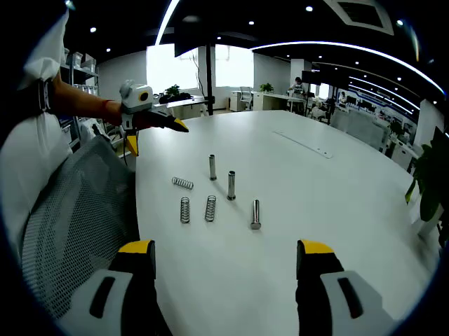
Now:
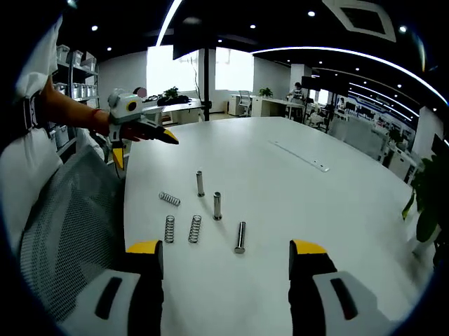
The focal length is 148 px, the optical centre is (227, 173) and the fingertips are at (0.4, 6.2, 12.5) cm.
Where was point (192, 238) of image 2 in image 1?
[208, 217]
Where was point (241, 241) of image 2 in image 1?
[257, 217]
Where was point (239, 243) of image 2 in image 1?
[255, 219]
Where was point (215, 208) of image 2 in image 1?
[229, 189]
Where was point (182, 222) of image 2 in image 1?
[196, 203]
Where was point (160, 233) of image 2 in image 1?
[175, 215]
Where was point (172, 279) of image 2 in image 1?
[185, 262]
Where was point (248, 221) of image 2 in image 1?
[260, 200]
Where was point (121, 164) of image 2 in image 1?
[135, 149]
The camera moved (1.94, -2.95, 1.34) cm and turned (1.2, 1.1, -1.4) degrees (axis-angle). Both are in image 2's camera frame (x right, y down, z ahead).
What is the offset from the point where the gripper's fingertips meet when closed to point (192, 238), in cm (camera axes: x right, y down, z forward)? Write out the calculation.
In image 1: (208, 217)
Lens distortion: too large to triangulate
Depth ≈ 22.4 cm
Right of the camera ≈ -5.7 cm
Down from the camera ≈ 10.7 cm
Offset = (right, down, depth) − fingertips = (-5.7, 10.7, 22.4) − (0.4, 6.2, 12.5) = (-6.1, 4.5, 9.9) cm
Is that point where the fingertips would close? no
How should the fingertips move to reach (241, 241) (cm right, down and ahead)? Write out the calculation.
In image 1: (257, 217)
Lens distortion: too large to triangulate
Depth ≈ 21.5 cm
Right of the camera ≈ 2.3 cm
Down from the camera ≈ 10.7 cm
Offset = (right, down, depth) − fingertips = (2.3, 10.7, 21.5) − (0.4, 6.2, 12.5) = (1.9, 4.5, 9.0) cm
Is that point where the fingertips would close? no
